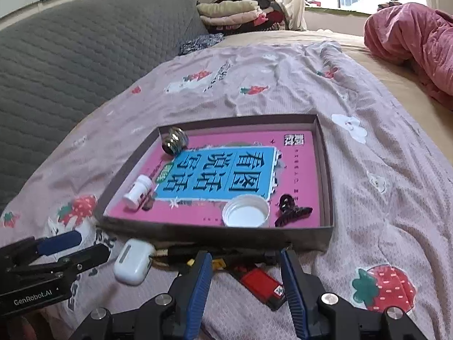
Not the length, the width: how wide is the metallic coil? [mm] 46 mm
